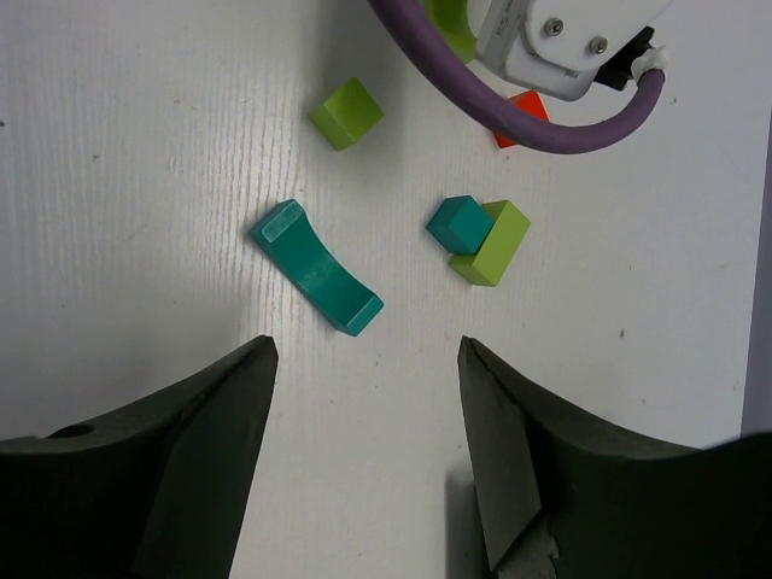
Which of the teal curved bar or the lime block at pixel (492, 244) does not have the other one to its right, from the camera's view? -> the lime block
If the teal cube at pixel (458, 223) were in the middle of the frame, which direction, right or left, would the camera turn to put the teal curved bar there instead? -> left
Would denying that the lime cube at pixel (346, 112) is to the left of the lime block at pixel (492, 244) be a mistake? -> yes
